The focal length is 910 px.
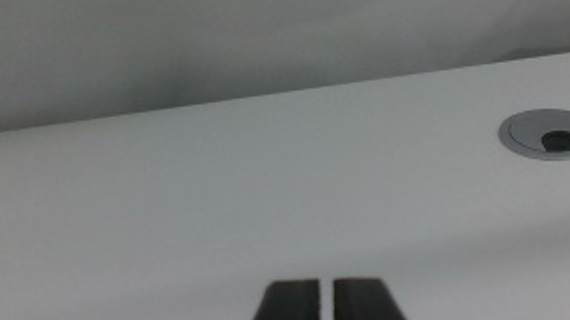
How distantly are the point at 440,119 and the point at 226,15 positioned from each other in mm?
155

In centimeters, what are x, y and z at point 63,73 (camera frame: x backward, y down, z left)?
(-58.5, -5.6, 14.3)

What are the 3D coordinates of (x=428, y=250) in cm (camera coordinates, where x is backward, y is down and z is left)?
(-43.8, 4.3, -6.8)

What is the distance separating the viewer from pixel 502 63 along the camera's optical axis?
2.012 feet

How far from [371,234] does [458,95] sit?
162mm

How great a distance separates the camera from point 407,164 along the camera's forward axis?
508 millimetres

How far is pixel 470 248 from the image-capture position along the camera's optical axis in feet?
1.434

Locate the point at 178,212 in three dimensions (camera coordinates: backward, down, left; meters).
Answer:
(-0.487, 0.028, 0.057)

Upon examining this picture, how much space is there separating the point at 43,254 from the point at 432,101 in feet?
0.837

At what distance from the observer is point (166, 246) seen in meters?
0.461

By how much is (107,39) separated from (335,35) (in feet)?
0.502

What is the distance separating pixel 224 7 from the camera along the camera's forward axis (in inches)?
23.10

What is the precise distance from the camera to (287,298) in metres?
0.111

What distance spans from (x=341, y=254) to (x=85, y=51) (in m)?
0.238

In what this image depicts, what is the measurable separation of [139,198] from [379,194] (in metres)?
0.131

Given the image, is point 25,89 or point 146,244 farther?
point 25,89

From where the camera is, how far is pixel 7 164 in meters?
0.546

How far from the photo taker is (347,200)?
19.00 inches

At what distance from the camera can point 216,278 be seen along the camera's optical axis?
0.434 m

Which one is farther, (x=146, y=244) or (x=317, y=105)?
(x=317, y=105)
